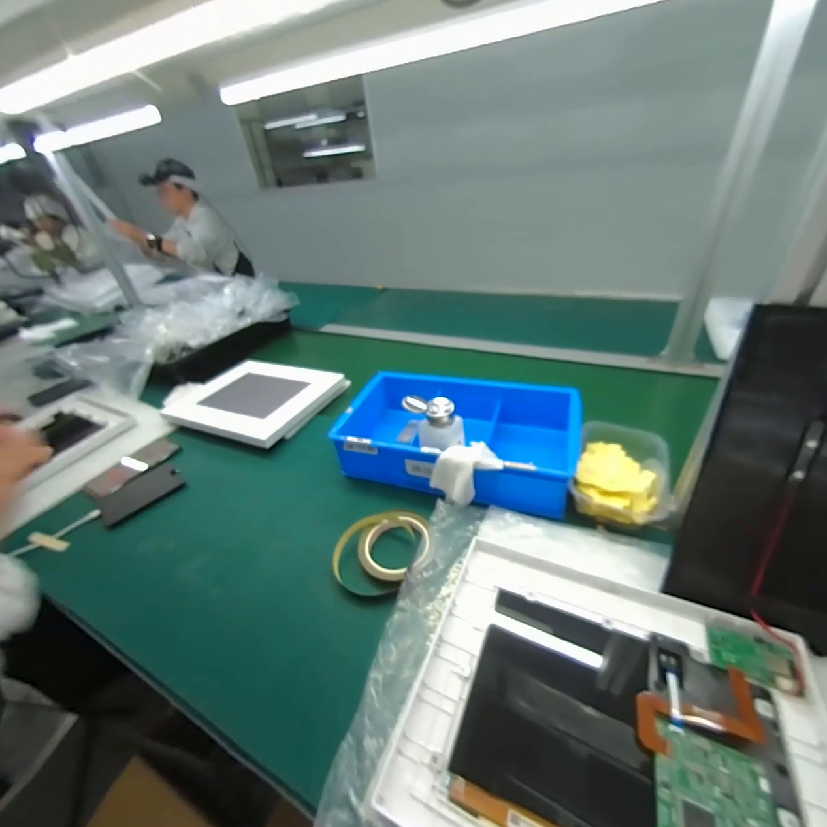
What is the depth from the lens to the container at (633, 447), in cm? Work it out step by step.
Opposite edges: (620, 425), (620, 525)
Physical size across the view ≈ 13.6 cm
Size in pixels = 525 - 425 = 100 px
Focal length ≈ 370 px
Distance = focal length × physical size / size in pixels = 370 × 13.6 / 100 = 50.3 cm
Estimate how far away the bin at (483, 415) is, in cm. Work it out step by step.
Opposite edges: (337, 419), (576, 468)
Physical size across the view ≈ 39.3 cm
Size in pixels = √((576 - 337)² + (468 - 419)²) = 244 px
Distance = focal length × physical size / size in pixels = 370 × 39.3 / 244 = 59.6 cm
